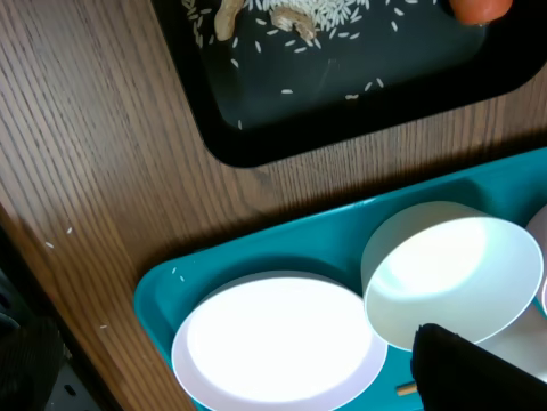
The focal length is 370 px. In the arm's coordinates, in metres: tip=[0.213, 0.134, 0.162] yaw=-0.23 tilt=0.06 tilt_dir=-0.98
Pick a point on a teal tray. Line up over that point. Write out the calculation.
Teal tray: pixel (508, 186)
Where the gripper would land: (227, 148)
Offset right in the image ≈ 0.205 m
Offset up in the image ≈ -0.036 m
Image right, in the arm's axes = (cos(yaw), sin(yaw)) = (cos(-0.23), sin(-0.23)) = (0.974, -0.228)
Image up, in the arm's axes = (-sin(yaw), cos(yaw)) = (0.228, 0.974)
Move = offset right × image right + offset up × image up = 0.205 × (0.974, -0.228) + (-0.036) × (0.228, 0.974) = (0.191, -0.082) m
Target = tip + move = (0.213, 0.134) + (0.191, -0.082) = (0.404, 0.052) m
Distance to move = √(0.191² + (-0.082)²) = 0.208 m
Lined up already (within 0.02 m)? 0.208 ≥ 0.02, so no
